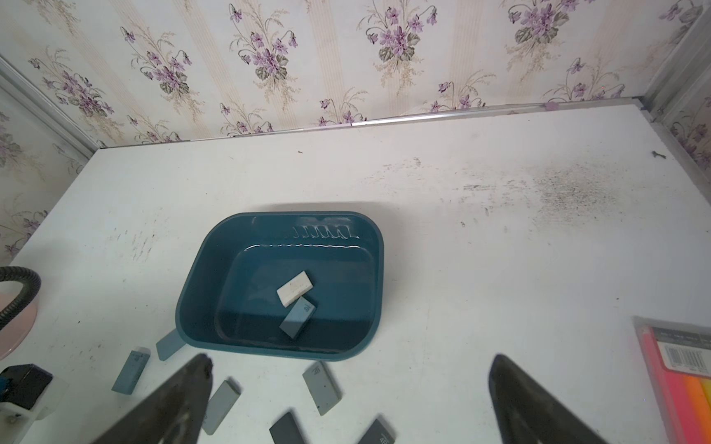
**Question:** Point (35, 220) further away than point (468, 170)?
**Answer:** Yep

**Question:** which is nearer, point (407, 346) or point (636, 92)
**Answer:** Point (407, 346)

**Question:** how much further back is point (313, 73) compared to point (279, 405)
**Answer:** 8 in

